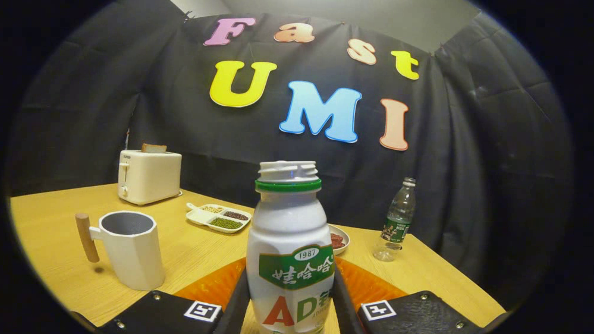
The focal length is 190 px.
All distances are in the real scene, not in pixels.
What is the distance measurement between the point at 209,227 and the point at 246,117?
541 millimetres

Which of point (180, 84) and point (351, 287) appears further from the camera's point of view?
point (180, 84)

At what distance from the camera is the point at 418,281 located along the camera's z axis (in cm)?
25.3

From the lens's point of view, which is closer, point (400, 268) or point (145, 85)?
point (400, 268)

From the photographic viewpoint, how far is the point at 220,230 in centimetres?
36.7

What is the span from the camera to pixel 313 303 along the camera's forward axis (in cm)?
9.0

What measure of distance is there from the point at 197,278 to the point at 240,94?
30.59 inches

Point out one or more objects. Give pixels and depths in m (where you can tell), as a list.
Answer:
- white cup (131, 248)
- white yogurt-drink bottle (289, 257): 0.087 m
- orange coaster (209, 287): 0.082 m
- wooden table (56, 246)

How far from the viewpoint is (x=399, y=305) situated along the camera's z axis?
0.06 metres

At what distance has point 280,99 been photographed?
0.76 meters

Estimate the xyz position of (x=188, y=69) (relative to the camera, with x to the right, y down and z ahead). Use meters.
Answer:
(-0.523, -0.567, 0.740)

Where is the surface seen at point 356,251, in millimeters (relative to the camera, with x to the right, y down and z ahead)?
(138, 219, 392)

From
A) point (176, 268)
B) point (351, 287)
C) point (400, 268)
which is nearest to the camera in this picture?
point (351, 287)

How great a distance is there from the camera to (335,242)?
397 millimetres

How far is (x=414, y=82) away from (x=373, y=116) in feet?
1.27

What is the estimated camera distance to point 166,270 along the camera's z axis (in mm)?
181

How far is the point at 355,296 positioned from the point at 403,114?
0.92 metres

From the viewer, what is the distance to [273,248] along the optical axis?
8.8 cm
